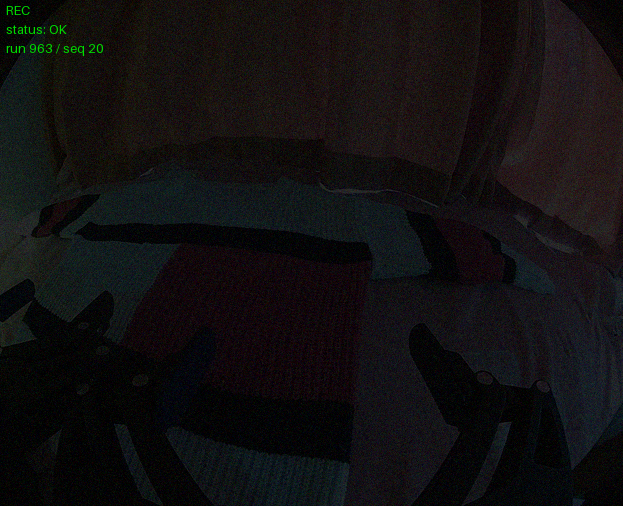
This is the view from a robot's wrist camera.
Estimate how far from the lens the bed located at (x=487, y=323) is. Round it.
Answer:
25 cm
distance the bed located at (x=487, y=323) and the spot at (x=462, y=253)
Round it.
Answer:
13 cm
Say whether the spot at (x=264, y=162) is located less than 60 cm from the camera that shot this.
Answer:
yes
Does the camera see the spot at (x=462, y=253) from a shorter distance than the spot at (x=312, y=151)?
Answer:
yes
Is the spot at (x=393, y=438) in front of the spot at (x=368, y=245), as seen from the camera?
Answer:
yes
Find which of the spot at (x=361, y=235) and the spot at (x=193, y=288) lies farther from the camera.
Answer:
the spot at (x=361, y=235)
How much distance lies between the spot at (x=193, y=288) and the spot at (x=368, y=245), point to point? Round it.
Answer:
24 cm
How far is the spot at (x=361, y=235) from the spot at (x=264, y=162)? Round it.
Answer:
29 cm
